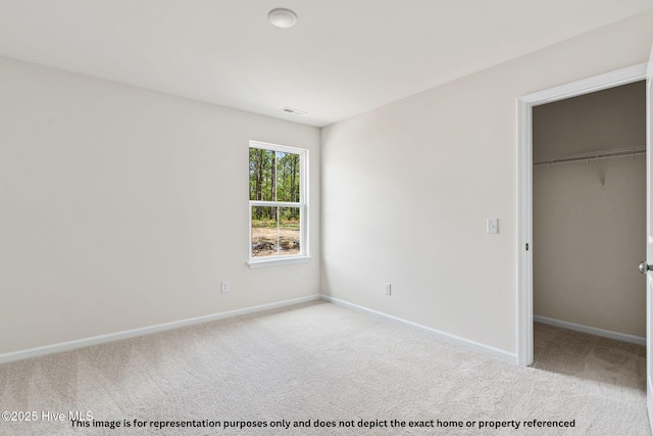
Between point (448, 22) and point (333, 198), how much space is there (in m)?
2.56

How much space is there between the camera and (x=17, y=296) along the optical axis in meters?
2.73

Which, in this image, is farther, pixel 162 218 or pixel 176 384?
pixel 162 218

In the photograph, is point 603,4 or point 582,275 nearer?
point 603,4

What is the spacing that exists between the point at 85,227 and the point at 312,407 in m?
2.44

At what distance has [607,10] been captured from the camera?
2.09 m

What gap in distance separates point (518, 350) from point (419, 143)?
1976 mm

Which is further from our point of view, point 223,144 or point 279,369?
point 223,144

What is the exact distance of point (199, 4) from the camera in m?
2.01

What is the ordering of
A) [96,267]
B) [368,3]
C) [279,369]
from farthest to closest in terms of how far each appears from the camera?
[96,267] → [279,369] → [368,3]

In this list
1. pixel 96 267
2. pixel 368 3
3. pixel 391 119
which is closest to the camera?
pixel 368 3

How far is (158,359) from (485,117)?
3.29 m

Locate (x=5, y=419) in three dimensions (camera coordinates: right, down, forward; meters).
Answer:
(-1.81, 1.13, 1.96)

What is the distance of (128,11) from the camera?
6.85 feet

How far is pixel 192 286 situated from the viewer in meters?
3.62

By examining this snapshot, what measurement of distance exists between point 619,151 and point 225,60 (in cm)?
348

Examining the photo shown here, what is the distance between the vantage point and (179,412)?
6.70 feet

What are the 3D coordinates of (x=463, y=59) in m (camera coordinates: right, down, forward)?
(1.07, -1.23, 2.71)

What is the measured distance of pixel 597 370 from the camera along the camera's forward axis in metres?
2.53

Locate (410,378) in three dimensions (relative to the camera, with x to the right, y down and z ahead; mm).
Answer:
(593, 1129, 2449)

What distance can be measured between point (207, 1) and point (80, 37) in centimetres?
107

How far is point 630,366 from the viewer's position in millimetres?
2576

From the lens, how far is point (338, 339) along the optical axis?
321cm
